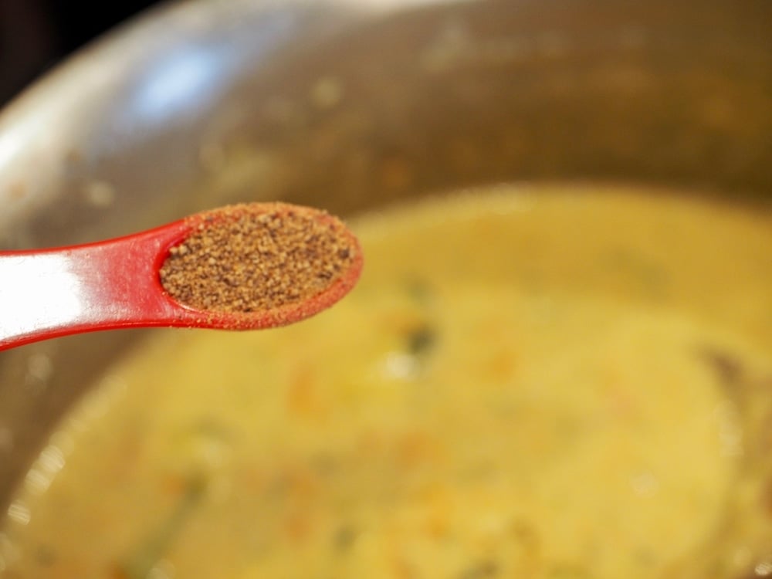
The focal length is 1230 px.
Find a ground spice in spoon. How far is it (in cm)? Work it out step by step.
Location: (257, 259)
Edge pixels: (161, 275), (354, 240)
Apparent size = √((354 − 161)² + (275 − 240)²) = 196 px
Actual size ≈ 2.5 cm
Depth = focal length × actual size ÷ apparent size = 1230 × 2.5 ÷ 196 = 15.7 cm
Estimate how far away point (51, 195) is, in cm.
20.1
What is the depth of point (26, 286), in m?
0.153
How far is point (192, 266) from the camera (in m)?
0.155
